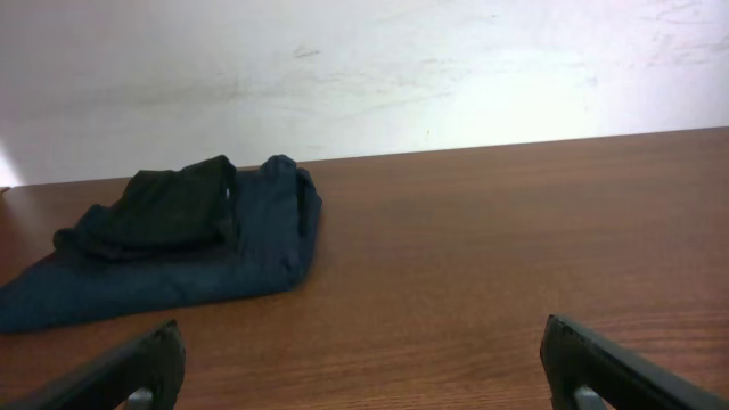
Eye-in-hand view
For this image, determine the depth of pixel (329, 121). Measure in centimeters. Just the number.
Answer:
60.0
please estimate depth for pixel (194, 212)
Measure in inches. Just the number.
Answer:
14.4
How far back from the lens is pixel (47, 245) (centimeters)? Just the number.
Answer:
45.6
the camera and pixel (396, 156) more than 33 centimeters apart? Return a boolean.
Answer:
true
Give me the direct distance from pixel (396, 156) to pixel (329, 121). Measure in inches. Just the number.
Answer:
4.9
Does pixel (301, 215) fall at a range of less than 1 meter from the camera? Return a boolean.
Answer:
true
